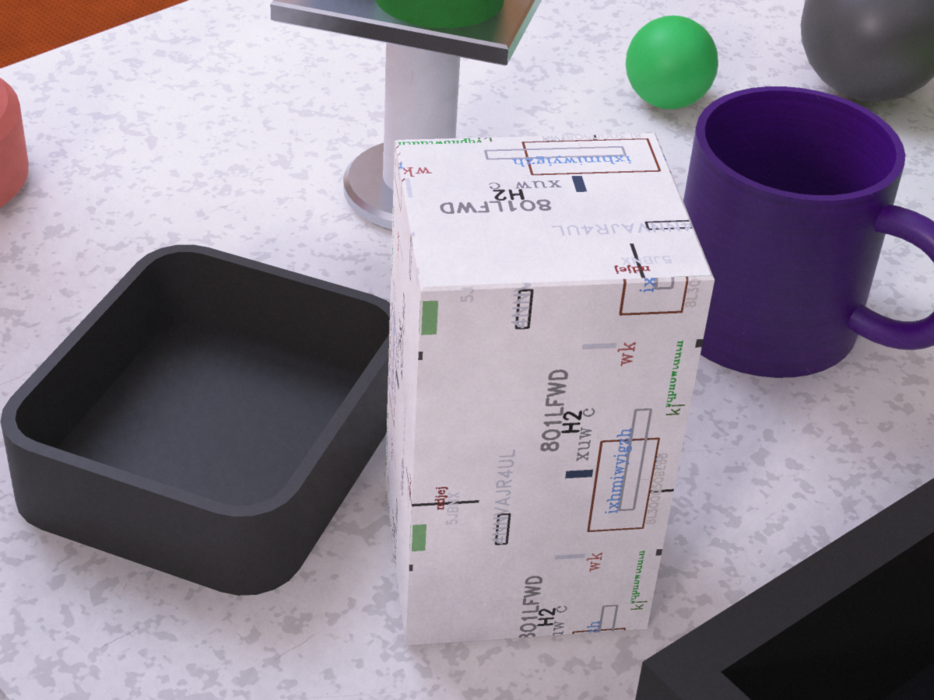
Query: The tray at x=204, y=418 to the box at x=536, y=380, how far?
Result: 16.5 centimeters
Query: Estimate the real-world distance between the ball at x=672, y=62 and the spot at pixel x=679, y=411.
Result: 29.1 centimeters
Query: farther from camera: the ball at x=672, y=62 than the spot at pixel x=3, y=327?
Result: yep
